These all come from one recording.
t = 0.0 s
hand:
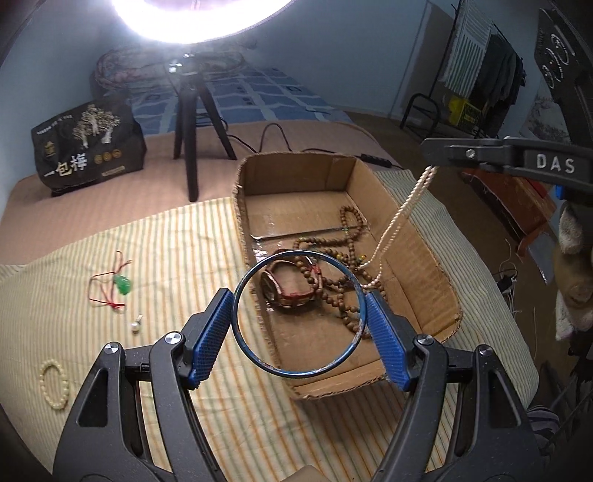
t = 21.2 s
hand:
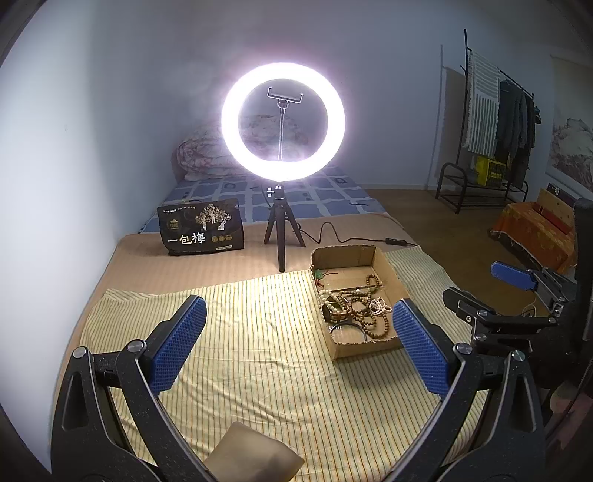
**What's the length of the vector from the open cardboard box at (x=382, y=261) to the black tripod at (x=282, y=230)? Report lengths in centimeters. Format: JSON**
{"result_cm": 25.1}

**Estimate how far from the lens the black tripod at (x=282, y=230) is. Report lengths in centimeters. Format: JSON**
{"result_cm": 55.3}

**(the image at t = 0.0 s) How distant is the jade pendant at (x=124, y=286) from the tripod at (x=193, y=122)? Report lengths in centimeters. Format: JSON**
{"result_cm": 21.9}

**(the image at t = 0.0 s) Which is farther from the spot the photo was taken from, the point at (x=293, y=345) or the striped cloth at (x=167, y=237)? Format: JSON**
{"result": "striped cloth at (x=167, y=237)"}

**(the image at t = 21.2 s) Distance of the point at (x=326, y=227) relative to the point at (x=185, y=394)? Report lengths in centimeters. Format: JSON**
{"result_cm": 61.2}

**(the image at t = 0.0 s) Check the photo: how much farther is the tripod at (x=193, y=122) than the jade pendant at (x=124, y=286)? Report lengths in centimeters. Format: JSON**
{"result_cm": 6.4}

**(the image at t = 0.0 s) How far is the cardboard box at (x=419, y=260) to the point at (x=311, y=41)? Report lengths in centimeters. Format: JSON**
{"result_cm": 163.7}

